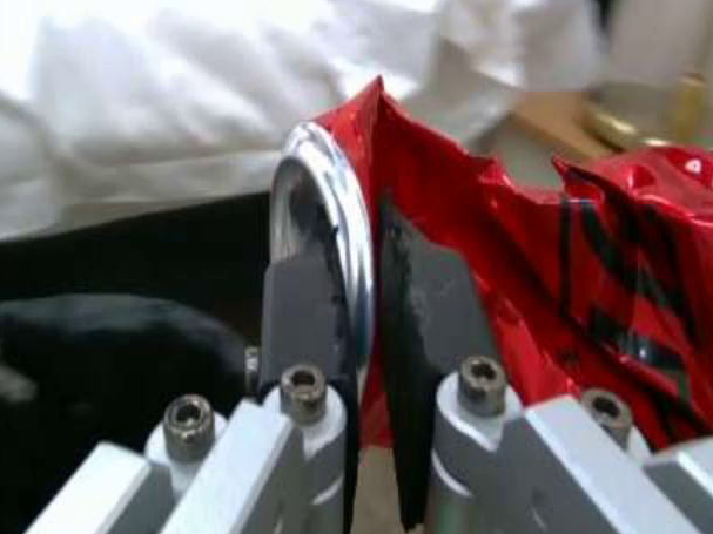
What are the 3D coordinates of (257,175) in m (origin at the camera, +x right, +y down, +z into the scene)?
(-0.118, -0.082, 0.677)

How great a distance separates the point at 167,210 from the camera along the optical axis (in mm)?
677

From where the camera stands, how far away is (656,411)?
0.462 feet

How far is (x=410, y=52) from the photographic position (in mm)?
654

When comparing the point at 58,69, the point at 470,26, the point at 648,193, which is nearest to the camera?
the point at 648,193

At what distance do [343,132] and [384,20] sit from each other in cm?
53.9

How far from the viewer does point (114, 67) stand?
531mm

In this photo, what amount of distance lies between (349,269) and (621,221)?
6.7 cm

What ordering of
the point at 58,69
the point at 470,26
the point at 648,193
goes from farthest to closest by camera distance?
the point at 470,26 > the point at 58,69 > the point at 648,193

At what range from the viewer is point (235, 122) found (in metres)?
0.63

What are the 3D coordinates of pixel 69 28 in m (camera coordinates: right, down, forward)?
(-0.261, -0.163, 0.497)

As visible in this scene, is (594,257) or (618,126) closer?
(594,257)

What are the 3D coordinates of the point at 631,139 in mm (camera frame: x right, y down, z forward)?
(323, -114, 711)

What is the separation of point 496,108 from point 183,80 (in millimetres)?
411

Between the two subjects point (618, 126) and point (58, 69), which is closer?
point (58, 69)

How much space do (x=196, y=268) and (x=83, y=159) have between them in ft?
0.73

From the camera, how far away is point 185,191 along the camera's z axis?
25.15 inches

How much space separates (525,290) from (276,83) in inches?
20.69

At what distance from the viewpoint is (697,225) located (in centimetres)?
13.0

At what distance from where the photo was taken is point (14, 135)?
488mm

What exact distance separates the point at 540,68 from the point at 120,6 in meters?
0.74

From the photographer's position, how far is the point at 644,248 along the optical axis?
0.14m

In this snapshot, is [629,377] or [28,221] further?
[28,221]
